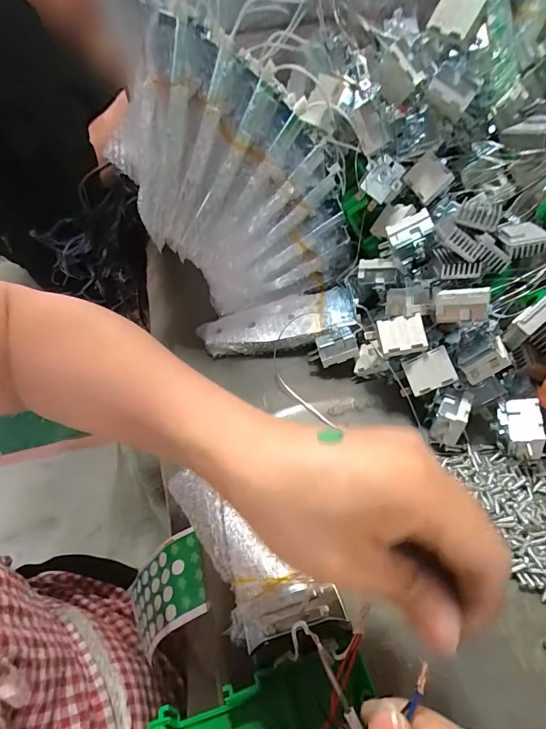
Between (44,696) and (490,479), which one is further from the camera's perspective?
(490,479)

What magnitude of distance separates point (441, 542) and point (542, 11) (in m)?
0.58

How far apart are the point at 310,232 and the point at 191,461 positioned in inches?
12.14

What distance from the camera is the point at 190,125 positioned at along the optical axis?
35.2 centimetres

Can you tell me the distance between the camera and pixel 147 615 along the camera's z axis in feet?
0.90

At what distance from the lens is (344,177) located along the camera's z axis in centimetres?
43.8

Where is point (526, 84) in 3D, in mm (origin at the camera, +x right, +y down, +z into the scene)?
(245, -266, 420)

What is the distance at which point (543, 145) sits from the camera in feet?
1.11

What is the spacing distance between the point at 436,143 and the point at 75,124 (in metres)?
0.68

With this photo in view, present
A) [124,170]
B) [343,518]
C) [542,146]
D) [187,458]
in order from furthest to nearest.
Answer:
[124,170] > [542,146] > [187,458] > [343,518]

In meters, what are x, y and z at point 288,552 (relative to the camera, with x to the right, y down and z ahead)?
(0.006, 0.071, 0.145)

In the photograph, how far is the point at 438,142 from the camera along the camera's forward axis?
0.38 m

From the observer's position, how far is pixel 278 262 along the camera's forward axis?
430 millimetres

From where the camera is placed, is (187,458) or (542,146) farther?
(542,146)

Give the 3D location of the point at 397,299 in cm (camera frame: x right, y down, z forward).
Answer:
(10.3, -5.1, 33.9)

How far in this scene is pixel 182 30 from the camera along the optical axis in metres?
0.32

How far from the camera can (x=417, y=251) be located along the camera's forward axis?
14.04 inches

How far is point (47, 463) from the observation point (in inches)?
49.22

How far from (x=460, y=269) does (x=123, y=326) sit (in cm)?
25.9

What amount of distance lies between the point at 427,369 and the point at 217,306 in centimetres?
23.1

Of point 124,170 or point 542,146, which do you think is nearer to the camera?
point 542,146

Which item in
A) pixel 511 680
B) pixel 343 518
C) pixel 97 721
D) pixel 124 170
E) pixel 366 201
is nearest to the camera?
pixel 343 518

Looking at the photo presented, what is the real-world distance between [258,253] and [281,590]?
0.31 meters
